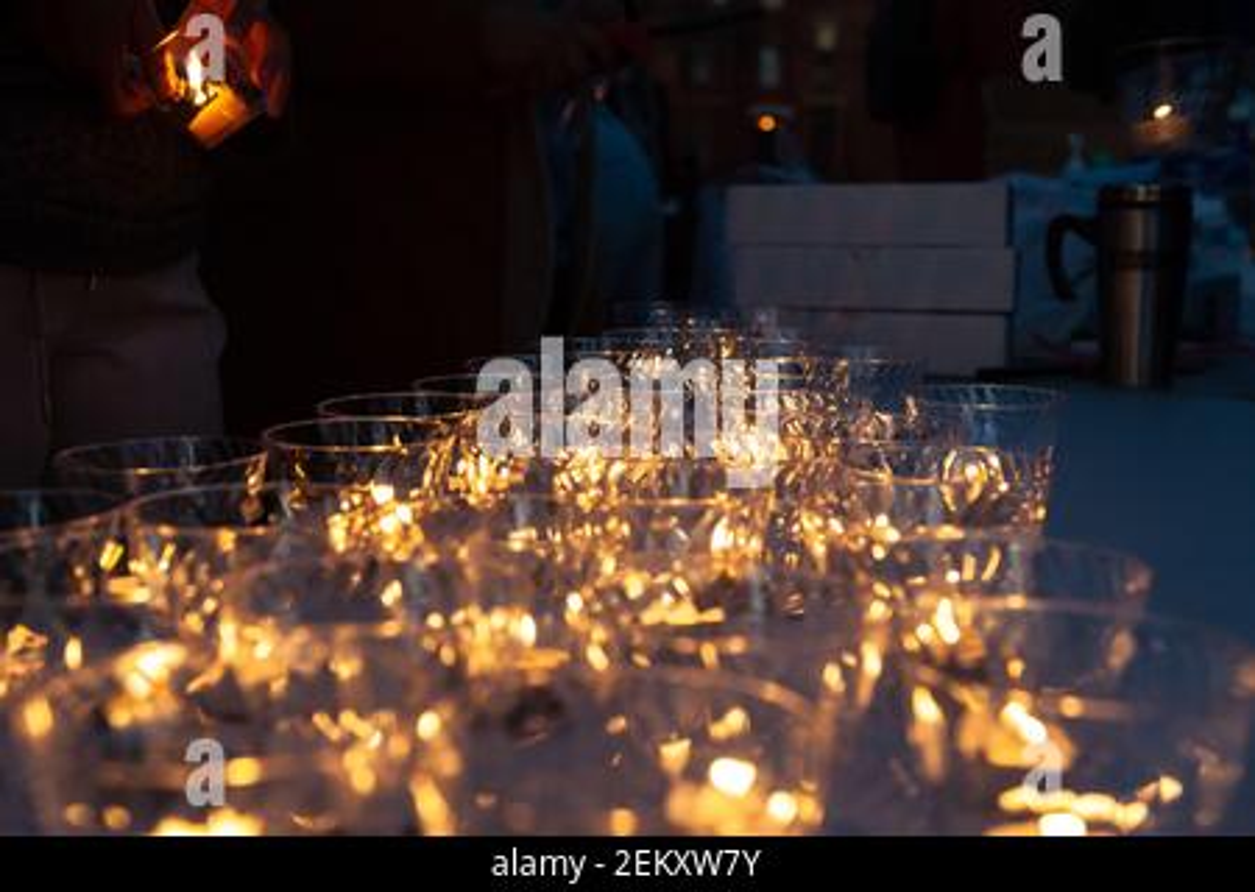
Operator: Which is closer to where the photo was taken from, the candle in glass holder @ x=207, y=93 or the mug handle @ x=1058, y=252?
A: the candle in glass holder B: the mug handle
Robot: A: the candle in glass holder
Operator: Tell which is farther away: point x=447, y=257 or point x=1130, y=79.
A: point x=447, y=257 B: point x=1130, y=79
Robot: A: point x=447, y=257
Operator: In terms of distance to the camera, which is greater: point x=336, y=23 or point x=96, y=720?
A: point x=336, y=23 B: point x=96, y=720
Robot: A: point x=336, y=23
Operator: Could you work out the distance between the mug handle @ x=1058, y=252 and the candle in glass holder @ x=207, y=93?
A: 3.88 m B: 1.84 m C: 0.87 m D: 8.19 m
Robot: C: 0.87 m
